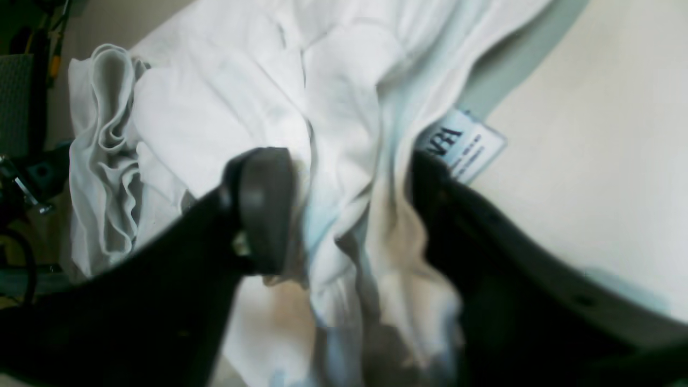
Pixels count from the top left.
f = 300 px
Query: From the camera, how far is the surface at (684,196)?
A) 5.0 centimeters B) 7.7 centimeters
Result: B)
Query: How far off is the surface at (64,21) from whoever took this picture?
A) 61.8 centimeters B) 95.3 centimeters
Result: A)
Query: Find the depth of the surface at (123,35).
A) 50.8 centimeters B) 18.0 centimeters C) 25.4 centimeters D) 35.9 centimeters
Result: D)
